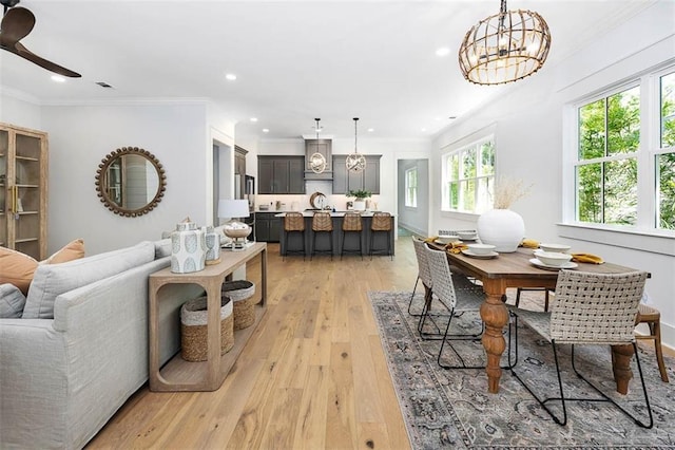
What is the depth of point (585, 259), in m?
2.186
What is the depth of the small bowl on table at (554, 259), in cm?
199.5
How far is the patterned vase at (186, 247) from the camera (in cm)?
200.2
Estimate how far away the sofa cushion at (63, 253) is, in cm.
190.1
